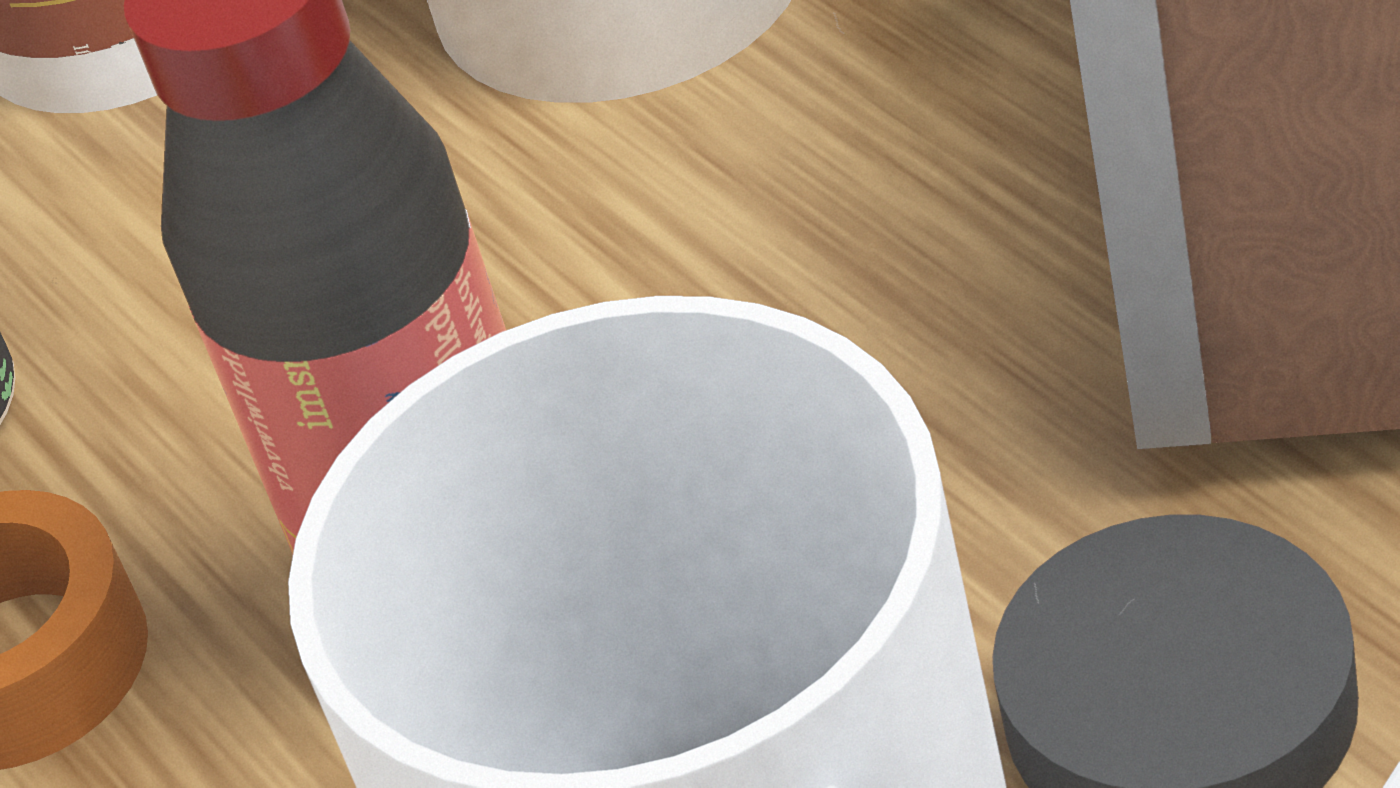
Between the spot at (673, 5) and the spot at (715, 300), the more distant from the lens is the spot at (673, 5).
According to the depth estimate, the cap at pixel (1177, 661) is 509 mm from the camera.
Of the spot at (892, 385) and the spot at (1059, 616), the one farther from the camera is the spot at (1059, 616).
